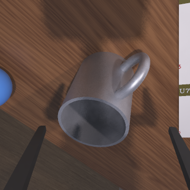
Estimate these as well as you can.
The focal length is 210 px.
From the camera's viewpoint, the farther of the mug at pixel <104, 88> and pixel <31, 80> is pixel <31, 80>.
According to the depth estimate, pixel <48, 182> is 261.3 cm from the camera.
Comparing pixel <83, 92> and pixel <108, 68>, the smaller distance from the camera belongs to pixel <83, 92>.
